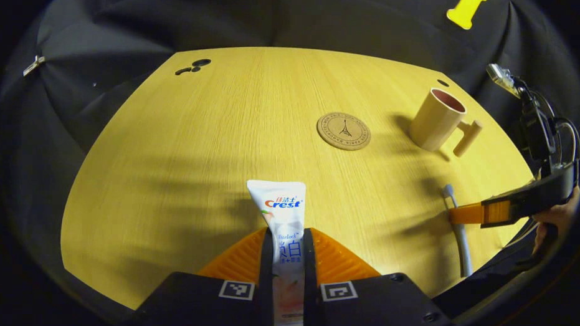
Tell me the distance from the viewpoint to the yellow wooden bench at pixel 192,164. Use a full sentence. The distance from the camera to the yellow wooden bench at pixel 192,164 comes out to 9.8 inches.
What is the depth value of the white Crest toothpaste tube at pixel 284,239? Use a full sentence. The white Crest toothpaste tube at pixel 284,239 sits 5.0 inches from the camera.
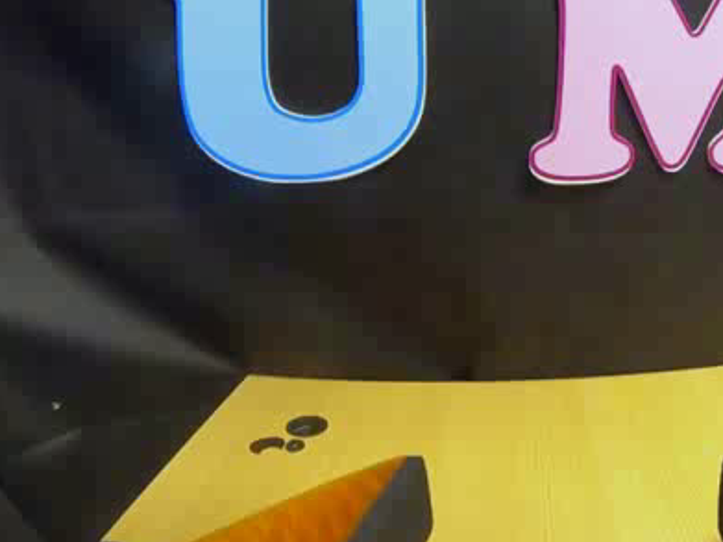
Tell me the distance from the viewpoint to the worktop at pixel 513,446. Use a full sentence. The distance from the camera to the worktop at pixel 513,446 comes out to 24.8 inches.
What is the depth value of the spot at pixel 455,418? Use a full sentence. The spot at pixel 455,418 sits 27.7 inches from the camera.
